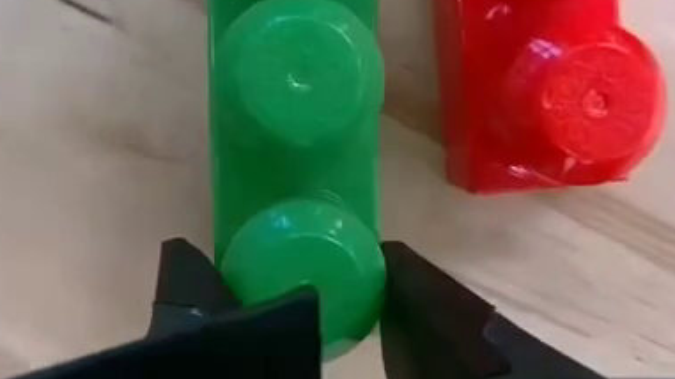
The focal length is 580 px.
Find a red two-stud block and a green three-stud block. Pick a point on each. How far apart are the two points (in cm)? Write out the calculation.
Red two-stud block: pixel (544, 23), depth ~ 9.8 cm
Green three-stud block: pixel (293, 59), depth ~ 8.3 cm
Gap across the image ~ 4.3 cm
Depth gap = 9.8 - 8.3 = 1.5 cm
Distance = sqrt(gap across the image**2 + depth gap**2) = sqrt(4.3**2 + 1.5**2) = 4.6 cm
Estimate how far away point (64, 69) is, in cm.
12.3
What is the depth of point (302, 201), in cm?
8.6
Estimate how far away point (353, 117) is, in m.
0.084
